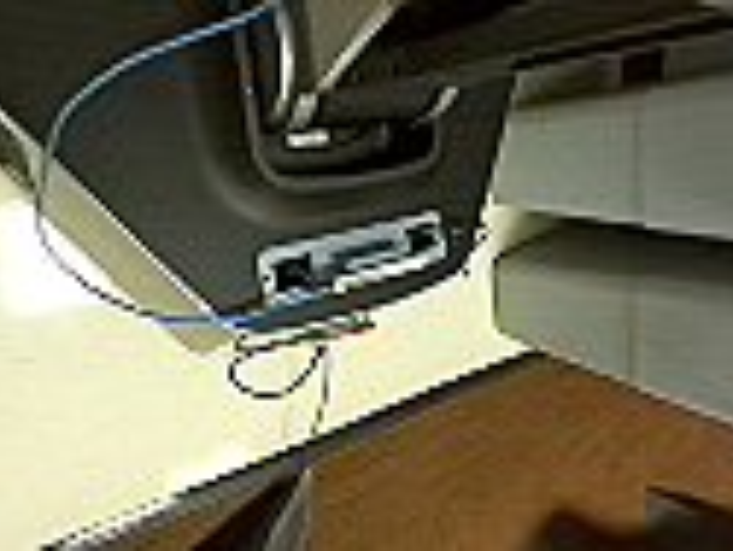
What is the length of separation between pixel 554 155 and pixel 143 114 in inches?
28.37

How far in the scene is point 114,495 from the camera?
826mm

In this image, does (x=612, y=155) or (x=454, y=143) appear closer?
(x=454, y=143)

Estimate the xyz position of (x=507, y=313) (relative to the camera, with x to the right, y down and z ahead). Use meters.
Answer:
(0.320, 0.087, 1.197)

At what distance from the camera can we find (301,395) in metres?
0.970

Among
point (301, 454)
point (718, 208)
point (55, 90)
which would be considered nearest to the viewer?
point (55, 90)

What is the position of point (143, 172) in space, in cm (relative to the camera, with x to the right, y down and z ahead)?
(-17.9, -8.3, 43.5)

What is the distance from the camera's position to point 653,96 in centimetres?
79.0

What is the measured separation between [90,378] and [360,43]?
650 millimetres

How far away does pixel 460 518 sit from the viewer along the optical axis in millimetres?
1249

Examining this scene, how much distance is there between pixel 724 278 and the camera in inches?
32.78

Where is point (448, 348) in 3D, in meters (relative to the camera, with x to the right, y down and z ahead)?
(0.181, 0.162, 1.166)

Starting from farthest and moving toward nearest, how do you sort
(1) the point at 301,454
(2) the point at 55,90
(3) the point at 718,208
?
(1) the point at 301,454, (3) the point at 718,208, (2) the point at 55,90

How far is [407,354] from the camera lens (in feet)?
3.596

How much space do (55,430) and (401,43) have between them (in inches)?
28.62

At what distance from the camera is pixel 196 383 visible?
0.857m

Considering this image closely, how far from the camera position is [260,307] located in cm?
49.7

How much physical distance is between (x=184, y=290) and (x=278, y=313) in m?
0.088

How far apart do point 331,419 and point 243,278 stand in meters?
0.594

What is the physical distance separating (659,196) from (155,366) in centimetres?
81.3

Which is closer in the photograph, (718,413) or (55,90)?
(55,90)

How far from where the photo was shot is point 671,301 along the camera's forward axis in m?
0.871

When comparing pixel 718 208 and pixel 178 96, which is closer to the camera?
pixel 178 96
